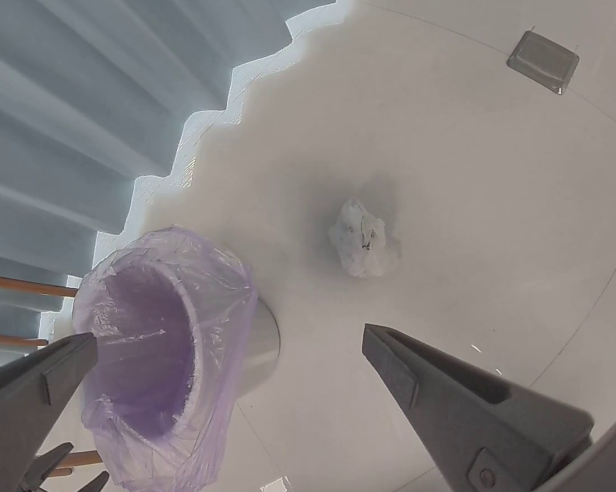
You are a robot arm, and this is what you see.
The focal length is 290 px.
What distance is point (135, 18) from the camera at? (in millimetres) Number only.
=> 339
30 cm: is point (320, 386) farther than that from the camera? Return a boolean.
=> True
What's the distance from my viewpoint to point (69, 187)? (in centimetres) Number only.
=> 47.7
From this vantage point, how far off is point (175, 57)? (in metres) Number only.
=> 0.445
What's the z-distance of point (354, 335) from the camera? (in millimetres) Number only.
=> 448
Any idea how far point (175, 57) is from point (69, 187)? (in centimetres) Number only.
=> 36.5
